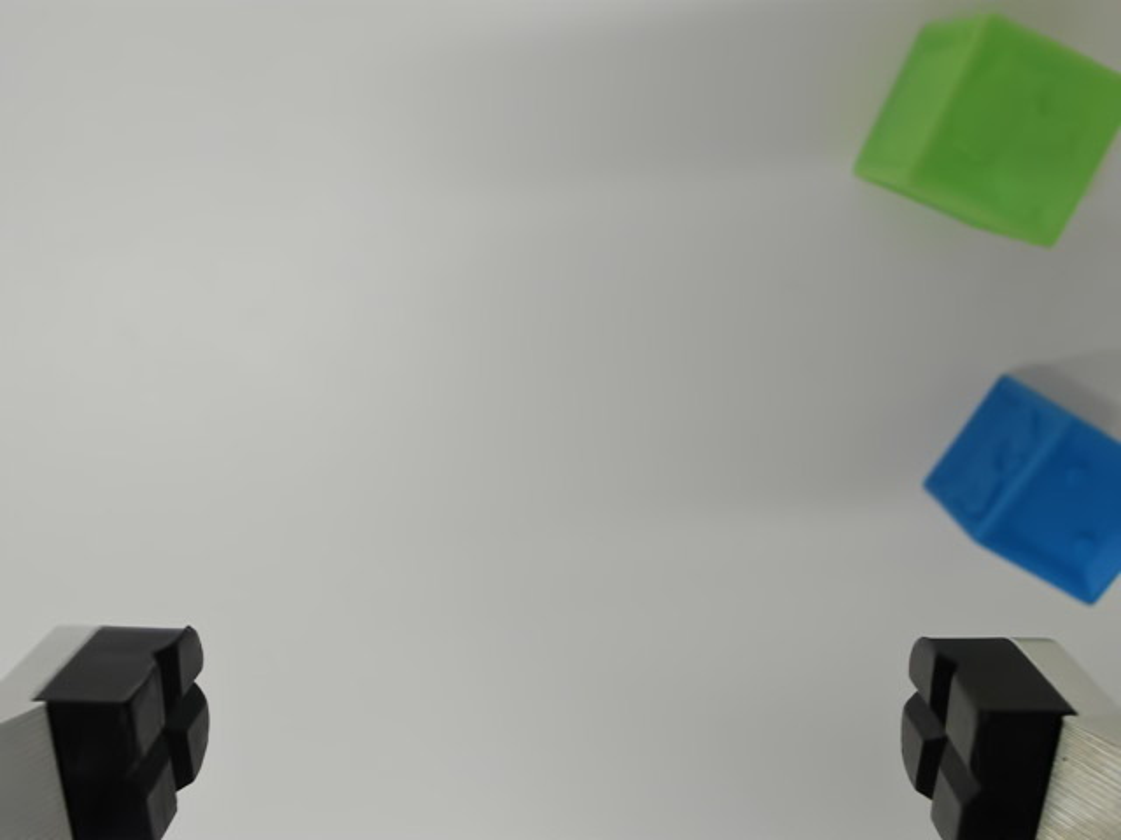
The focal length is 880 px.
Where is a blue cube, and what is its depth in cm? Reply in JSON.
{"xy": [1029, 476], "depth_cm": 30.7}
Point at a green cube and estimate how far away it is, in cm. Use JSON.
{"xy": [999, 123], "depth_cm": 27.1}
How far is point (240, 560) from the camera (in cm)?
37.4
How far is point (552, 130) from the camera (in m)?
0.322
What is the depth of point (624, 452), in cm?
36.0
